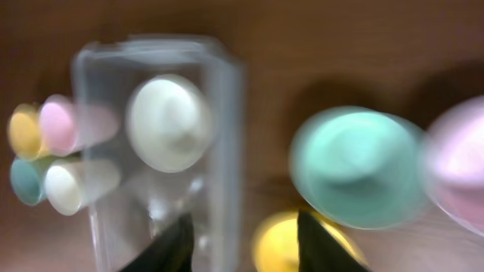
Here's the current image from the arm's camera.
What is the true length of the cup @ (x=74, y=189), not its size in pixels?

11.0 centimeters.

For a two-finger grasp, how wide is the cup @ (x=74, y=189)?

7.3 centimeters.

